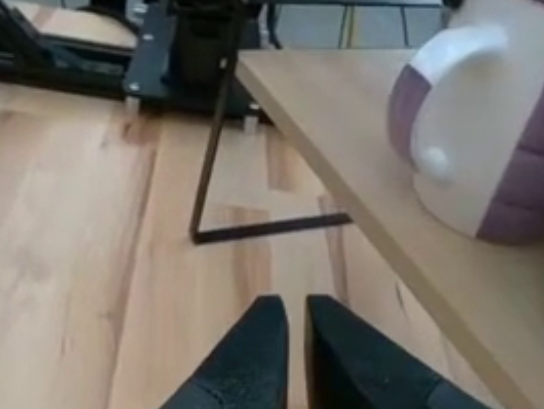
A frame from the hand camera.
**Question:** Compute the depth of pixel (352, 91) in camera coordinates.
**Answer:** It's about 37.2cm away.

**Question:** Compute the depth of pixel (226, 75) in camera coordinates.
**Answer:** It's about 41.8cm away.

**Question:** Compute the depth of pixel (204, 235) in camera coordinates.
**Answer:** It's about 47.4cm away.

